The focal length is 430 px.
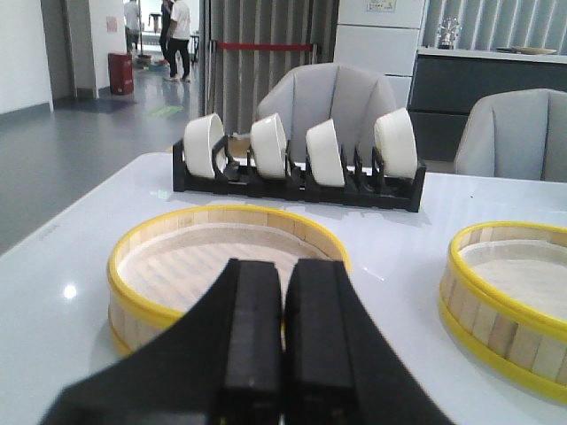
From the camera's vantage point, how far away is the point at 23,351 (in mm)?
361

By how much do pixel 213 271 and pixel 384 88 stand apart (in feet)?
3.93

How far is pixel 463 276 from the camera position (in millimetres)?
399

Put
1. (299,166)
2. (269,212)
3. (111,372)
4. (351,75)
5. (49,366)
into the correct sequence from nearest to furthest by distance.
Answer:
(111,372), (49,366), (269,212), (299,166), (351,75)

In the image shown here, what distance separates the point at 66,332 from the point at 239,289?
357 mm

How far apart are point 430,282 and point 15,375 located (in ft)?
1.35

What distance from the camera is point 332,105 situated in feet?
5.14

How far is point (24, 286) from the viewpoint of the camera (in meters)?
0.45

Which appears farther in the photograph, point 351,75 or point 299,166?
point 351,75

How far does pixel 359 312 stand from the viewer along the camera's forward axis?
3.60 inches

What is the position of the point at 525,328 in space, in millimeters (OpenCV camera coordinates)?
(192, 107, 348)

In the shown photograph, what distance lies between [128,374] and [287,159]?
68.7 centimetres

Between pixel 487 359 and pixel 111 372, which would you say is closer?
pixel 111 372

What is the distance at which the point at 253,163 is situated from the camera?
798 millimetres

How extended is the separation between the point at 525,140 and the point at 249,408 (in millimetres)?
1154

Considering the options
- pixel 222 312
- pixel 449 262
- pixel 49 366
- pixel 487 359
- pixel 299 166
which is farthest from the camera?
pixel 299 166

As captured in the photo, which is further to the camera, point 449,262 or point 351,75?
point 351,75

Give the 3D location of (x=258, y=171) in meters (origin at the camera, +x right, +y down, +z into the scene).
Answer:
(-0.043, -0.036, 0.722)

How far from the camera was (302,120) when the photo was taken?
1568 mm

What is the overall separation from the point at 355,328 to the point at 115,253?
35.4 centimetres

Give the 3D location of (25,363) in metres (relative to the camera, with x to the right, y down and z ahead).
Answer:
(-0.206, 0.136, 0.348)

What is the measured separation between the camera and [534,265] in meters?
0.49

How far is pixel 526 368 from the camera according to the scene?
354mm
